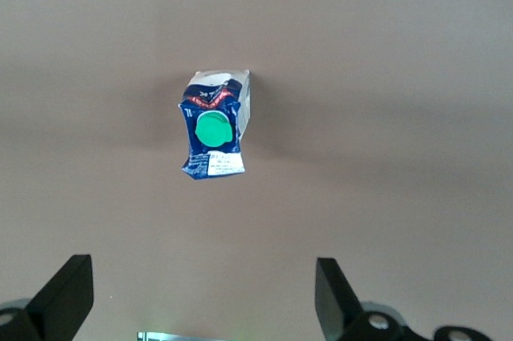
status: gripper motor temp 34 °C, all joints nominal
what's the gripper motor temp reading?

34 °C

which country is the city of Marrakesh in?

Morocco

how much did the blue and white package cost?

Can't tell from a photo.

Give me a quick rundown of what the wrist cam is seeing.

A small, crumpled packet or carton in dark blue and white, with a green round patch, sits on a plain beige-grey surface. Two black gripper fingers show at the lower left and lower right. Part of a light teal object peeks in at the bottom edge.

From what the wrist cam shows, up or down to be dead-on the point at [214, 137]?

Up

